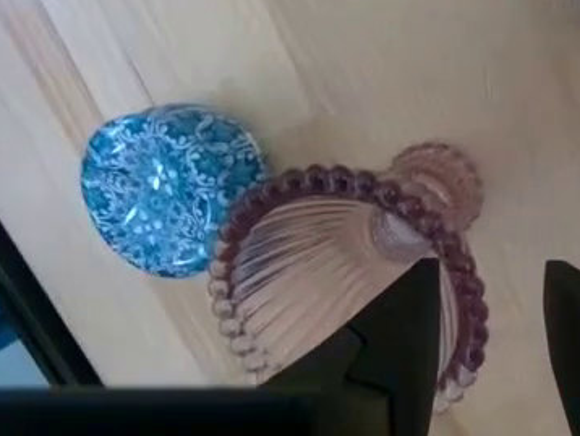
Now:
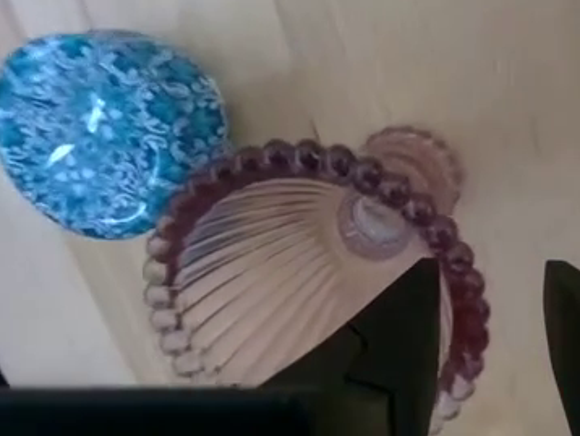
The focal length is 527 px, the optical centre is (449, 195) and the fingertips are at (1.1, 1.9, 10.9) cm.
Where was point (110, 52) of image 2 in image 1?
[163, 125]
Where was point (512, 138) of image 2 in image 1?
[516, 146]
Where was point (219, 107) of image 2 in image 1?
[256, 157]
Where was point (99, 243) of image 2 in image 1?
[173, 282]
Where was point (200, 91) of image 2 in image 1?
[237, 146]
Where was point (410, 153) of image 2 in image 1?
[431, 166]
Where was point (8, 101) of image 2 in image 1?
[93, 173]
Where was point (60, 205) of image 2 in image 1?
[140, 253]
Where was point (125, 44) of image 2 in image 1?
[175, 116]
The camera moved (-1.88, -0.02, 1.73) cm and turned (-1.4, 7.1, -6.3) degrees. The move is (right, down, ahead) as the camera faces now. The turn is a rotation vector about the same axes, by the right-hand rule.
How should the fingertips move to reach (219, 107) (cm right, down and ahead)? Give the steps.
In image 1: (256, 157)
Lens distortion: small
With the camera's turn undone = (256, 157) rotated by (1.4, -7.1, 6.3) degrees = (184, 116)
Shift in x = 184 - 219 = -35 px
Pixels from centre = 184 - 449 = -265 px
Depth = (focal length * move right - pixels from centre * move ahead) / shift = (527 * (-1.88) - (-265) * 1.73) / (-35) = (-990.76 - (-458.45)) / (-35) = -532.31 / (-35) = 15.2 cm
Right of the camera = (x - centre x) * depth / focal length = (219 - 449) * 15.2 / 527 = -6.6 cm
Down from the camera = (y - centre y) * depth / focal length = (107 - 195) * 15.2 / 527 = -2.5 cm
From the fingertips = (right, down, depth) - fingertips = (-6.6, -2.5, 15.2) - (1.1, 1.9, 10.9) = (-7.7, -4.4, 4.3) cm
Between the fingers? no
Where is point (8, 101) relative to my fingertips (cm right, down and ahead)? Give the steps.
In image 1: (93, 173)
Lens distortion: small
With the camera's turn undone = (93, 173) rotated by (1.4, -7.1, 6.3) degrees = (-6, 110)
Shift in x = -6 - 8 = -14 px
Pixels from centre = -6 - 449 = -455 px
Depth = (focal length * move right - pixels from centre * move ahead) / shift = (527 * (-1.88) - (-455) * 1.73) / (-14) = (-990.76 - (-787.15)) / (-14) = -203.61 / (-14) = 14.5 cm
Right of the camera: about -12.3 cm
Down from the camera: about -2.6 cm
From the fingertips = (right, down, depth) - fingertips = (-12.3, -2.6, 14.5) - (1.1, 1.9, 10.9) = (-13.4, -4.5, 3.6) cm
Between the fingers? no
